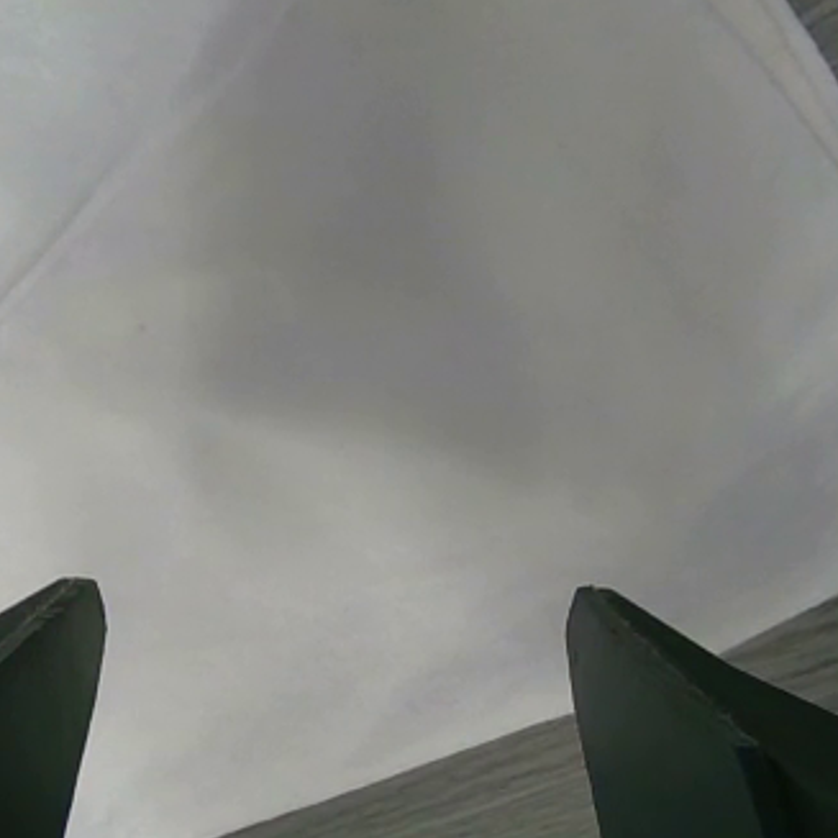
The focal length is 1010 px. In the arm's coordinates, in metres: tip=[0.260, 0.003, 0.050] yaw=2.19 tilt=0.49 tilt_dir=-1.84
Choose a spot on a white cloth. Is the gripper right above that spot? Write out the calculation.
White cloth: pixel (506, 278)
Where the gripper would land: (397, 491)
Error right in the picture ≈ 0.016 m
Error up in the picture ≈ 0.041 m
Picture right, in the arm's axes = (cos(yaw), sin(yaw)) = (cos(2.19), sin(2.19)) = (-0.580, 0.814)
Picture up, in the arm's axes = (-sin(yaw), cos(yaw)) = (-0.814, -0.580)
Move = error right × picture right + error up × picture up = 0.016 × (-0.580, 0.814) + 0.041 × (-0.814, -0.580) = (-0.043, -0.011) m
Target = tip + move = (0.260, 0.003) + (-0.043, -0.011) = (0.217, -0.008) m
Distance to move = √((-0.043)² + (-0.011)²) = 0.044 m
Lined up (within 0.02 m)? 0.044 ≥ 0.02, so no
